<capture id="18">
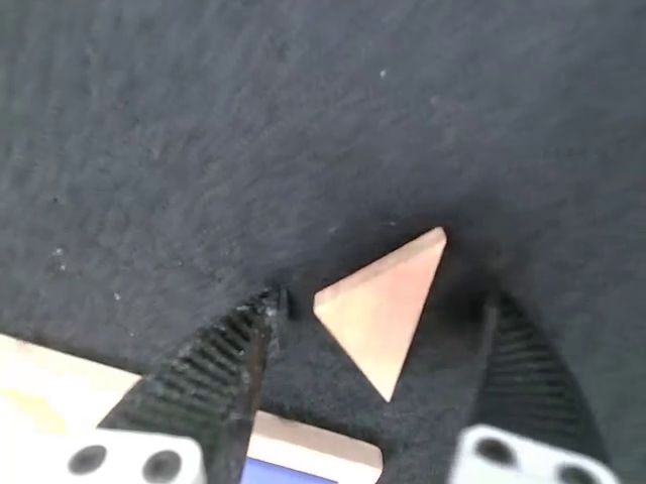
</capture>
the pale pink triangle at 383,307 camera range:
11 cm
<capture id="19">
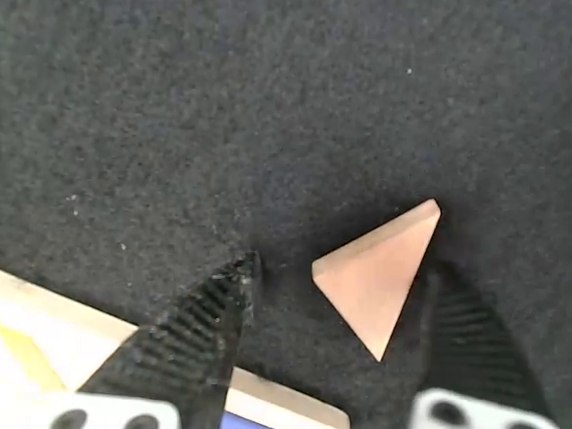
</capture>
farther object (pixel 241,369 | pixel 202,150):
Pixel 241,369
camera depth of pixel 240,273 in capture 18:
12 cm
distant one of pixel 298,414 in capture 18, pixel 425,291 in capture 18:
Pixel 298,414 in capture 18
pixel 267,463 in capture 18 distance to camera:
13 cm
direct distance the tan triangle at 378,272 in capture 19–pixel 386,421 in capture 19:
7 cm
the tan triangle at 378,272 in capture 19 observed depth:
11 cm
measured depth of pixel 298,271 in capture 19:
12 cm
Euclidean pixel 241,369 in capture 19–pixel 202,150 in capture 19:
7 cm
